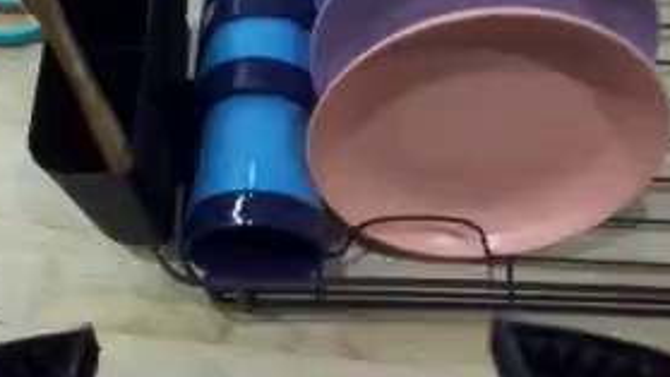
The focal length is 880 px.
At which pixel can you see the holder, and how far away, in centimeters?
(118, 70), 48.9 centimeters

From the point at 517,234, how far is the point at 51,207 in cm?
28.3

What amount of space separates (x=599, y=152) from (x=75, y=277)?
30.6 centimetres

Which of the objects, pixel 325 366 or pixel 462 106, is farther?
pixel 325 366

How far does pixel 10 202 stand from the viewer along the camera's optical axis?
1.780 ft

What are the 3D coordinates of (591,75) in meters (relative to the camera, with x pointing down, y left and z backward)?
(-0.052, -0.119, -0.424)

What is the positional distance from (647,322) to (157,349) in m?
0.284

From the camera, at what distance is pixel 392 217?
0.488 metres

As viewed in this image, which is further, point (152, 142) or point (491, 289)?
point (491, 289)

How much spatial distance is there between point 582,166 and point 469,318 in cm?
10.9

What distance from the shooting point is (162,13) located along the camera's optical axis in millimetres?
469

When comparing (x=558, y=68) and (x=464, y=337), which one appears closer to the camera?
(x=558, y=68)

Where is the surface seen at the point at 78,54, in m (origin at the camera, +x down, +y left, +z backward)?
(-0.066, 0.128, -0.436)

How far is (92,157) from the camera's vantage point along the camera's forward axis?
0.463 m

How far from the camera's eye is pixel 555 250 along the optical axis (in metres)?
0.533

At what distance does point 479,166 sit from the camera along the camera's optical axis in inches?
18.73

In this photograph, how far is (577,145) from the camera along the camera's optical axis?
462 mm

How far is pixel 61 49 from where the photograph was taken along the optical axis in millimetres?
432
